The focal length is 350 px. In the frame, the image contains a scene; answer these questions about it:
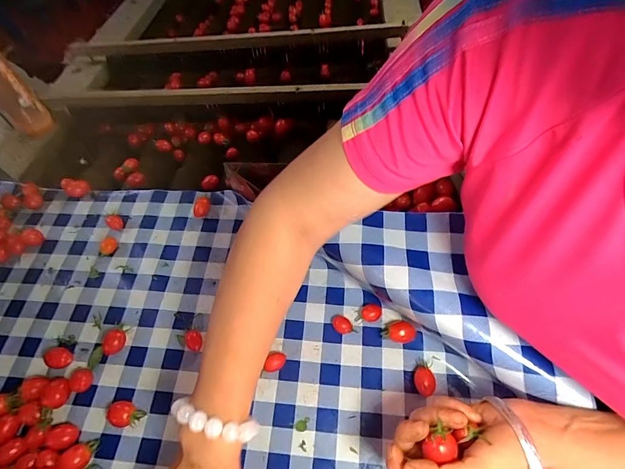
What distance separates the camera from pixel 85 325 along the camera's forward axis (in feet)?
1.566

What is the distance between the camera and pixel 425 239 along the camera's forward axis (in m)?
0.397

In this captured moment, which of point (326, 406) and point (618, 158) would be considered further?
point (326, 406)

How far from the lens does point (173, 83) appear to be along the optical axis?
2.714 feet

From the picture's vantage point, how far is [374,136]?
0.242 metres

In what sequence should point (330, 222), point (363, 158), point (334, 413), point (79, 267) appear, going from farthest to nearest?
point (79, 267)
point (334, 413)
point (330, 222)
point (363, 158)

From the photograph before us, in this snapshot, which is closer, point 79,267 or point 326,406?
point 326,406

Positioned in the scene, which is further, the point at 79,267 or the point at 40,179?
the point at 40,179

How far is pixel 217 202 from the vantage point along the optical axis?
0.558 metres

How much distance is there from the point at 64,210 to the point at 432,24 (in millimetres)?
616

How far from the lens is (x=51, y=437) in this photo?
395 mm

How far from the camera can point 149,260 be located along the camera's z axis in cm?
51.8

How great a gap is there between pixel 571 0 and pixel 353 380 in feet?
1.271

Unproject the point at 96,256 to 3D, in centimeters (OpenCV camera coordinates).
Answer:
(-32.4, 3.3, 53.0)

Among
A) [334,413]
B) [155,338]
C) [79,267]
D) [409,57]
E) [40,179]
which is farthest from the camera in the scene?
[40,179]

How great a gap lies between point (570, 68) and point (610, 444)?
27.3cm

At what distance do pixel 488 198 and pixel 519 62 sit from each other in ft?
0.298

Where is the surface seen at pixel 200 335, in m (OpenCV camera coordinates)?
(-0.142, 0.127, 0.448)

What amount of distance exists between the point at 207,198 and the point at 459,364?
414mm

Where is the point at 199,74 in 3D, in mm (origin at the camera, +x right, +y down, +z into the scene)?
(-285, -403, 890)

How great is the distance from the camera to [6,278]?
52.3 centimetres

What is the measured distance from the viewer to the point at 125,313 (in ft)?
1.578

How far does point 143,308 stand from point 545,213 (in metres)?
0.472
